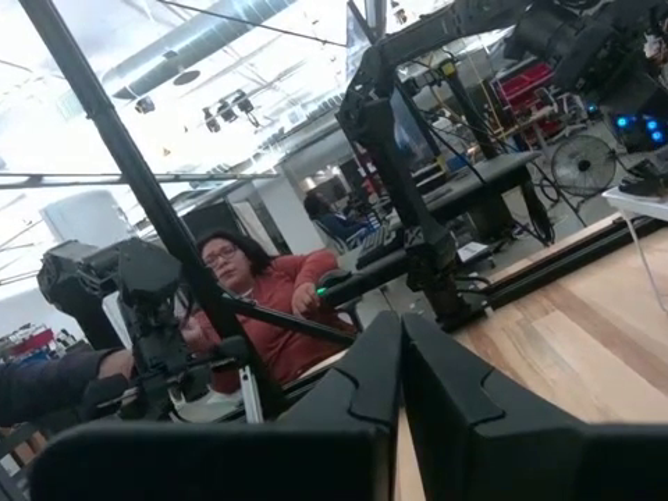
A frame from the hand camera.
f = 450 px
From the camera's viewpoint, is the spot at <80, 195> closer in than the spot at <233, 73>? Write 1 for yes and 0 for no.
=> 1
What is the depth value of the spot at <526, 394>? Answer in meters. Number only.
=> 0.07
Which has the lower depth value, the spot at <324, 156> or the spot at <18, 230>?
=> spot at <18, 230>
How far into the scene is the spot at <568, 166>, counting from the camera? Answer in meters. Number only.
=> 3.22
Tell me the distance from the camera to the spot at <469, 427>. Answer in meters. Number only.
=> 0.06
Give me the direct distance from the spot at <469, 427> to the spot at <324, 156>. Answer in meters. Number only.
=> 4.80
